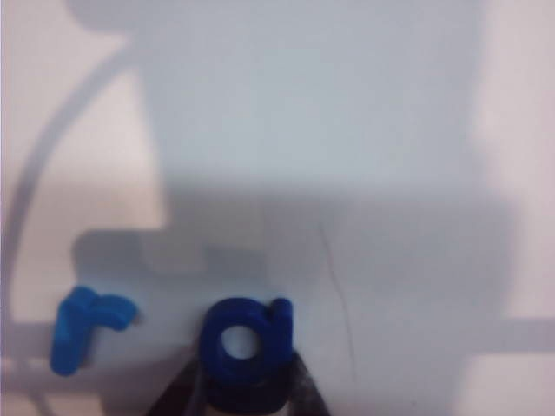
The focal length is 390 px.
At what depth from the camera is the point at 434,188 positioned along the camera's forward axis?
92 millimetres

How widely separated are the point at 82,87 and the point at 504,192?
0.317 ft

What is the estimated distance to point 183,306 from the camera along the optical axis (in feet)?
0.34

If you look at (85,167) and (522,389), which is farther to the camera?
(522,389)

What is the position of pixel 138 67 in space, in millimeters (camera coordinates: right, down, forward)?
(-28, -29, 82)

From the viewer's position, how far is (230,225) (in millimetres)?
95

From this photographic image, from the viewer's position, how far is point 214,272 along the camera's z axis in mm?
99

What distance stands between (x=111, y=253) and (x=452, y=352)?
9.4cm

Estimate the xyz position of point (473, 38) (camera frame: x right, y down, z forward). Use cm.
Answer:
(4.0, -3.5, 8.1)

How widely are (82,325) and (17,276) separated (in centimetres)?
2.0

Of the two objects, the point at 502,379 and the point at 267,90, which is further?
the point at 502,379

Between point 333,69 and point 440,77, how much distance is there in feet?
0.07

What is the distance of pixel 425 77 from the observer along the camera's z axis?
0.08 meters

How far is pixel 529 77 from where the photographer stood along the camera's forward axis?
0.08m

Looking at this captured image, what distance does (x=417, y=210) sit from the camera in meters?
0.09

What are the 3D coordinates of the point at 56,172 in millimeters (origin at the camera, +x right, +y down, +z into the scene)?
(-49, -8, 89)

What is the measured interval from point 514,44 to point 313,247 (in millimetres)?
61

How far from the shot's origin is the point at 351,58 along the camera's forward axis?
82mm

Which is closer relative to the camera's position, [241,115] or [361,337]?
[241,115]

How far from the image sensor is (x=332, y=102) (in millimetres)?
85

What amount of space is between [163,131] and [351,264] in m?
0.06
